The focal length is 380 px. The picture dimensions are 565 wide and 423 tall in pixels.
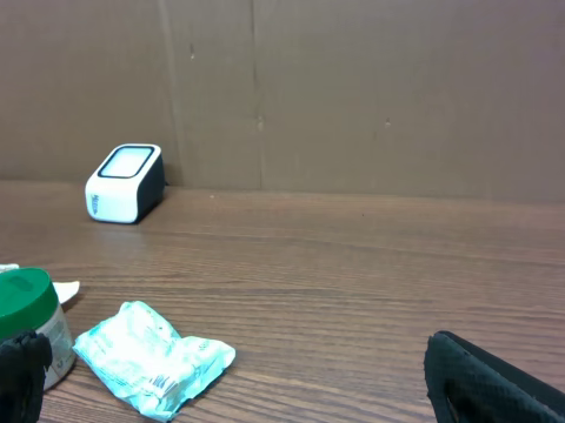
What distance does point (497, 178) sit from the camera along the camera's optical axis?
585 millimetres

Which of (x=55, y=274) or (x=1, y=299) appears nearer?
(x=1, y=299)

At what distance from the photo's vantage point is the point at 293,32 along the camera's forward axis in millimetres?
542

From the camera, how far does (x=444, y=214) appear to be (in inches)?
22.04

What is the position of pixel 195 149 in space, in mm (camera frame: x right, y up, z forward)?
(-150, 107, 648)

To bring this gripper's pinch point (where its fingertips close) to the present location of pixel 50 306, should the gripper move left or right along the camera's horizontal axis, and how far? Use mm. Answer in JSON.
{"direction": "left", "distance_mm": 171}

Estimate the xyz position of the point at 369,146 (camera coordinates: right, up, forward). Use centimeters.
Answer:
(13.0, 9.9, 59.6)

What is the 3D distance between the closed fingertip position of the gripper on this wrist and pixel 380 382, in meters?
0.248

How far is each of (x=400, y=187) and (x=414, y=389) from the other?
0.368 m

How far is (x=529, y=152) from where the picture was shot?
563 millimetres

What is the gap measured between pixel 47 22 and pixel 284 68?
41.1 cm

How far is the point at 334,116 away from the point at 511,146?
246 mm

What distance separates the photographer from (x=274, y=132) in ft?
2.005

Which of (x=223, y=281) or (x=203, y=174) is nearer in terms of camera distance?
(x=223, y=281)

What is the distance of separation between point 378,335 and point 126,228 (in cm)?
37.7

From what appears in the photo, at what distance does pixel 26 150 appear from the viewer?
72.3 centimetres

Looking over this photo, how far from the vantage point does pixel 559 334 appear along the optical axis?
1.158ft

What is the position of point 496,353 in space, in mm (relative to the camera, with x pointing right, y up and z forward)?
(175, -117, 333)

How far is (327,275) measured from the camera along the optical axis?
0.432 metres

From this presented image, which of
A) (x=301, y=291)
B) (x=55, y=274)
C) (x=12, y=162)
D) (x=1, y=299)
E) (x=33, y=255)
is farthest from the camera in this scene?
(x=12, y=162)

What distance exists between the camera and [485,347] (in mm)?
339

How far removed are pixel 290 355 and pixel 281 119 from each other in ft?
1.249

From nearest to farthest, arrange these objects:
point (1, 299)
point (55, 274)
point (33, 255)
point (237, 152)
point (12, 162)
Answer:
1. point (1, 299)
2. point (55, 274)
3. point (33, 255)
4. point (237, 152)
5. point (12, 162)

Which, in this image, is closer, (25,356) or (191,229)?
(25,356)

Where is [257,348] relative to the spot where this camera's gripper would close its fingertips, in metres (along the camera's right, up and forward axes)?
(-0.013, -0.086, 0.242)

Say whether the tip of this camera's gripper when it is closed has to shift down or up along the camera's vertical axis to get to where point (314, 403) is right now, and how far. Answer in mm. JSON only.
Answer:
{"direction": "down", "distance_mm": 109}

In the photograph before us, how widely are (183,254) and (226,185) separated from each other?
218mm
